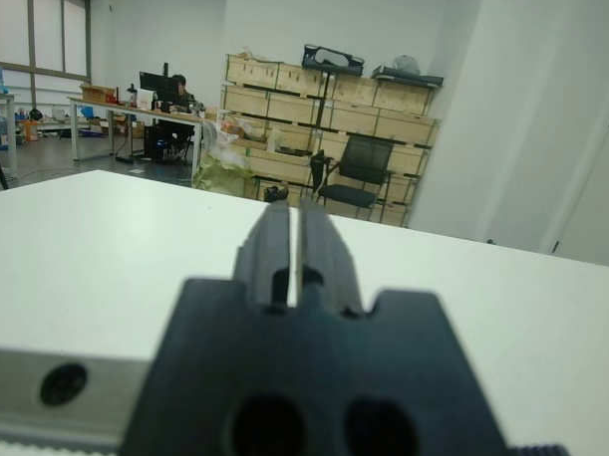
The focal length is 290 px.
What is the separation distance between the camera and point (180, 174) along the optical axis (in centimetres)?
292.3

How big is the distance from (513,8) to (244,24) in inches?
83.55

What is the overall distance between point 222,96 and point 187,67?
154.4cm

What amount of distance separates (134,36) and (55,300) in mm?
4613

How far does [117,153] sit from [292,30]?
7.820 feet

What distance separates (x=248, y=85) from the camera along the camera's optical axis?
2.50m

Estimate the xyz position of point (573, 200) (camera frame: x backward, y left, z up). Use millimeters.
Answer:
(-2111, -1875, 191)

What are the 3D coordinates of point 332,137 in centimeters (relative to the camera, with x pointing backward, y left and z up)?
(-234.6, -21.9, 71.4)

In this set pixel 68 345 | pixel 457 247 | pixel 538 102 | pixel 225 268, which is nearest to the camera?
pixel 68 345

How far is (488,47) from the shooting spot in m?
2.03

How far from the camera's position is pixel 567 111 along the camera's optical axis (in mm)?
2017

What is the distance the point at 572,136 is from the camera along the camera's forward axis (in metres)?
2.05

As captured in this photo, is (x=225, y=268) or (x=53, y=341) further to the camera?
(x=225, y=268)

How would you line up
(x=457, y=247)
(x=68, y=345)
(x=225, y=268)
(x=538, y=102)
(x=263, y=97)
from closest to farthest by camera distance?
(x=68, y=345) < (x=225, y=268) < (x=457, y=247) < (x=538, y=102) < (x=263, y=97)

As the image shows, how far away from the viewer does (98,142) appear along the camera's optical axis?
11.808 feet

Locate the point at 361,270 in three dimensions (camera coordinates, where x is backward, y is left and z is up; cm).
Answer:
(-41.0, -7.8, -5.9)

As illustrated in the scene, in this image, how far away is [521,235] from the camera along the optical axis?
229.5 cm

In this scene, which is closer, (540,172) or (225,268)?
(225,268)

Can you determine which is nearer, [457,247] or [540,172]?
[457,247]

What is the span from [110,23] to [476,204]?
4713mm

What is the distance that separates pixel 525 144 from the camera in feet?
7.01

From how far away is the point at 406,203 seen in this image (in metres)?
2.52

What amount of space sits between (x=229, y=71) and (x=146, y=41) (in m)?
2.01
